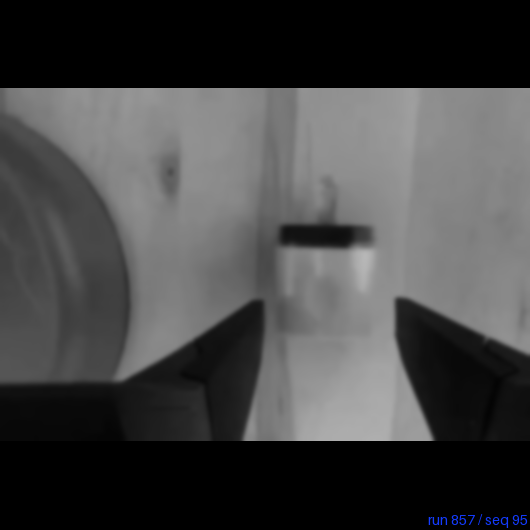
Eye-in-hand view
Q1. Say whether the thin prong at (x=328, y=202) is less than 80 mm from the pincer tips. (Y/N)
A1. Y

